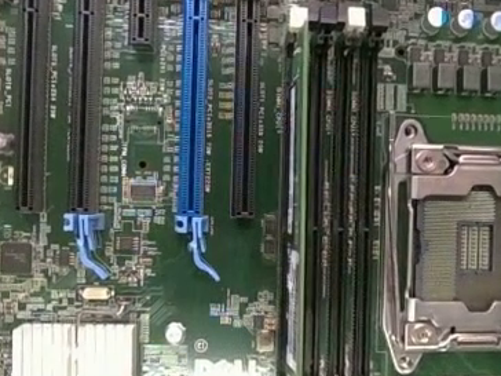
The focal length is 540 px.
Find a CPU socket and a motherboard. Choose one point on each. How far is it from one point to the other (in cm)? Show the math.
CPU socket: at (478, 277), depth ≈ 22.2 cm
Motherboard: at (332, 132), depth ≈ 21.8 cm
Difference across the image ≈ 8.4 cm
Depth difference = 22.2 - 21.8 = 0.4 cm
Total distance = √(difference across the image² + depth difference²) = √(8.4² + 0.4²) = 8.4 cm
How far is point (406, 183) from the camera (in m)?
0.219
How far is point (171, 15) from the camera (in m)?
0.215
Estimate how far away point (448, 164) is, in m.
0.221
